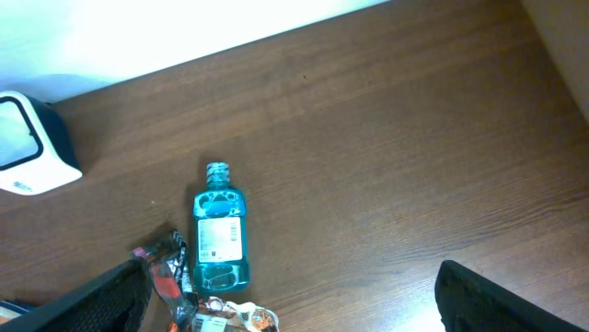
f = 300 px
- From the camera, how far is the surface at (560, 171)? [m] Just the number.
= 0.464
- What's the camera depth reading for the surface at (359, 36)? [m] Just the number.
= 0.506
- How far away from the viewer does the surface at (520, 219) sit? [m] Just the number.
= 0.449
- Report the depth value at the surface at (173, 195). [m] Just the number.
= 0.450
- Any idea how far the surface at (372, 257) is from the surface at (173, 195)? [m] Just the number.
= 0.310
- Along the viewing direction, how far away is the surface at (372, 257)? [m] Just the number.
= 0.435
